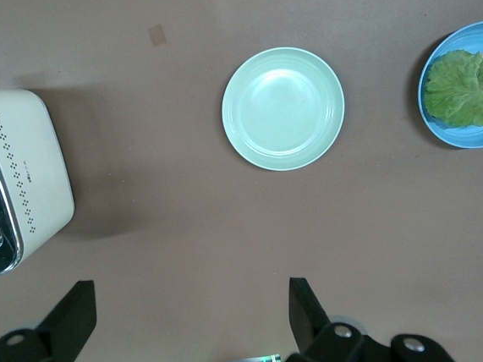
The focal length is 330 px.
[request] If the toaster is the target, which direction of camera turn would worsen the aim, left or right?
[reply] right
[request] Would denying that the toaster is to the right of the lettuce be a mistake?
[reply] no
